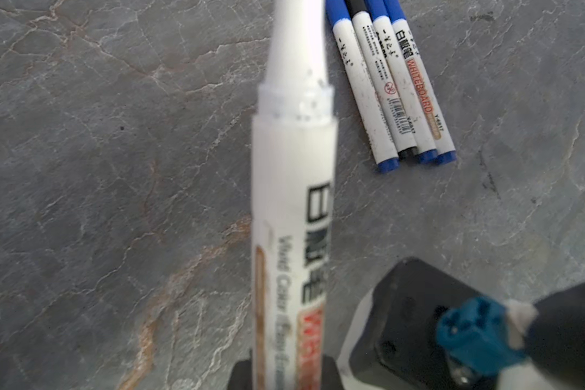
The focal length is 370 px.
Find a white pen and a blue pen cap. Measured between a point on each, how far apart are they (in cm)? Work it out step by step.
White pen: pixel (295, 123), depth ≈ 5.3 cm
Blue pen cap: pixel (335, 1), depth ≈ 26.0 cm
Offset across the image ≈ 11.5 cm
Depth offset = 26.0 - 5.3 = 20.7 cm
Total distance = √(offset across the image² + depth offset²) = √(11.5² + 20.7²) = 23.7 cm
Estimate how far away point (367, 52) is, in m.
0.26
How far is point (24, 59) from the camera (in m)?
0.20
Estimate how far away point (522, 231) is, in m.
0.26
